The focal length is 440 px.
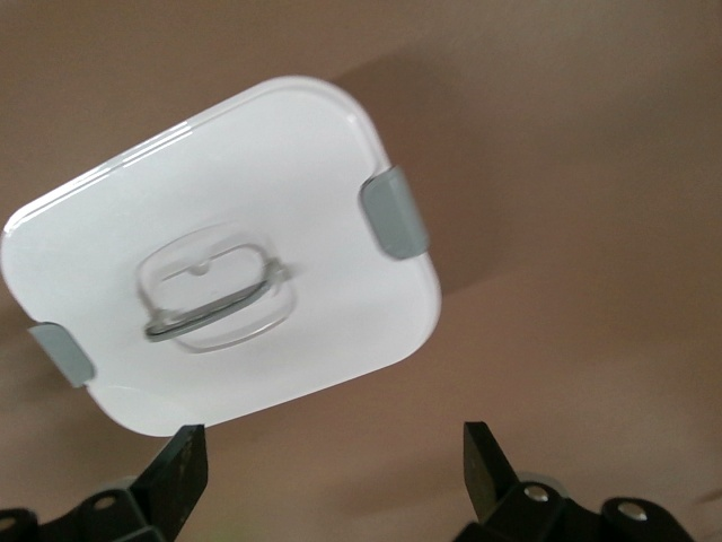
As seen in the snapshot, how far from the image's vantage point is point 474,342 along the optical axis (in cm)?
52.7

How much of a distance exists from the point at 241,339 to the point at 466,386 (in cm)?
30.9

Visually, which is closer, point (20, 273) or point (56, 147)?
point (20, 273)

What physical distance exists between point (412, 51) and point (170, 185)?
10.12 inches

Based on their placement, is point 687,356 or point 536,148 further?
point 687,356

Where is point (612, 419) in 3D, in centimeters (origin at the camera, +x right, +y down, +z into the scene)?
(31.9, 18.8, 55.6)

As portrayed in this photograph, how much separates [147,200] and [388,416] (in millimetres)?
401

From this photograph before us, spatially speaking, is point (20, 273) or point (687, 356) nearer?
point (20, 273)

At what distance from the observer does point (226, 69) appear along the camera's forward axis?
0.43 metres

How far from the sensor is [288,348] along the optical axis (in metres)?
0.37

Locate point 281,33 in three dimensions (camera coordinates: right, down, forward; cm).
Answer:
(-7.9, -22.9, 41.5)

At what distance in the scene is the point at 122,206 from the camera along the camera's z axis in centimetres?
32.8

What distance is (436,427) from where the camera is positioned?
1.899ft

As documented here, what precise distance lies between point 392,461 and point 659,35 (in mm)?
572

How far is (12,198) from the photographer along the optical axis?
495 millimetres

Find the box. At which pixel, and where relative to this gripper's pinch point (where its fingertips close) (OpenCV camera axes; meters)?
[261,193], offset (-0.064, -0.118, 0.157)

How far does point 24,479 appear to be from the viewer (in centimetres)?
66.7

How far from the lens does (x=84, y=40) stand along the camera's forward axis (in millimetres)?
428
